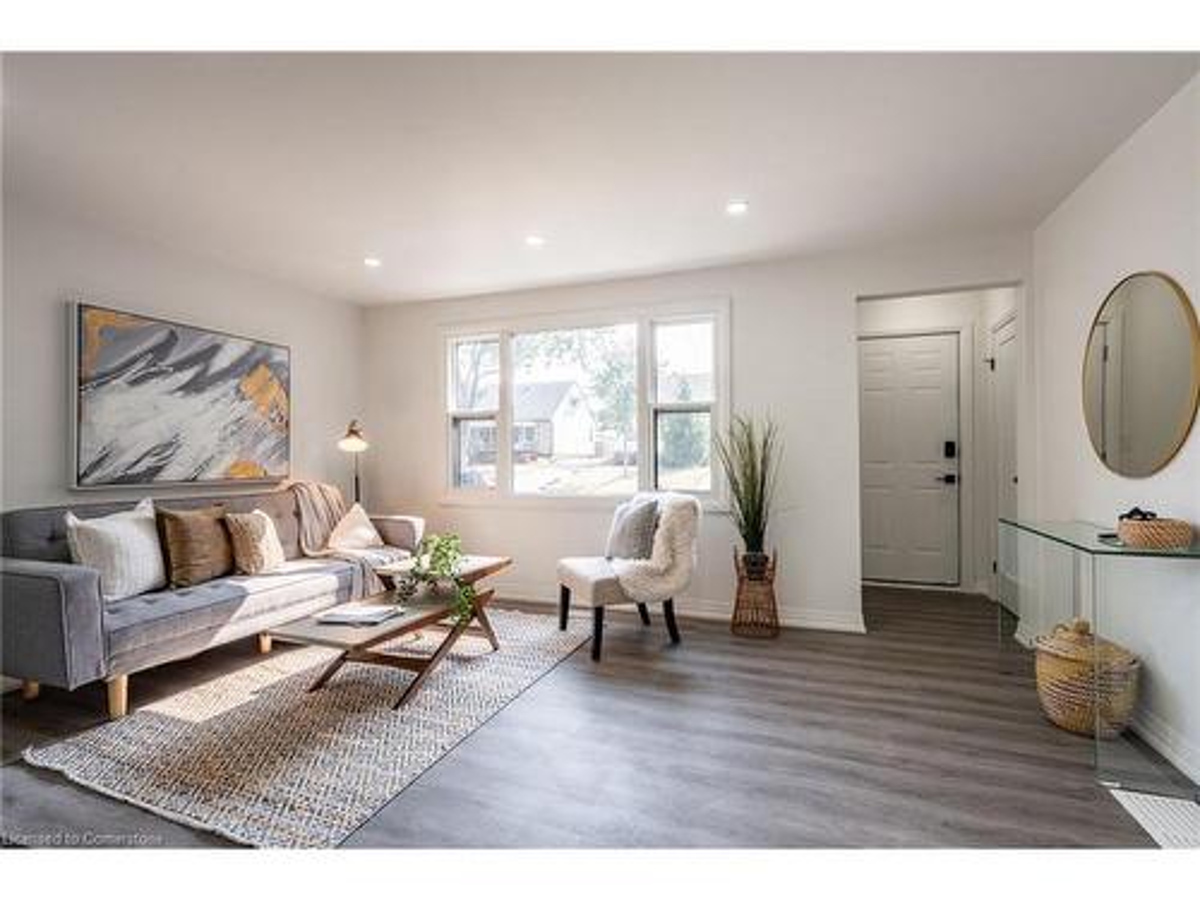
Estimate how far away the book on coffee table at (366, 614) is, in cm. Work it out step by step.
Endpoints: (318, 613), (404, 613)
True size ≈ 38.4 cm
Apparent size = 404 − 318 = 86 px
Focal length ≈ 560 px
Distance from the camera = focal length × true size / apparent size = 560 × 38.4 / 86 = 250.0 cm
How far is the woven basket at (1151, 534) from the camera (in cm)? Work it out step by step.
Endpoints: (1117, 534), (1195, 534)
True size ≈ 26.4 cm
Apparent size = 1195 − 1117 = 78 px
Distance from the camera = focal length × true size / apparent size = 560 × 26.4 / 78 = 189.5 cm
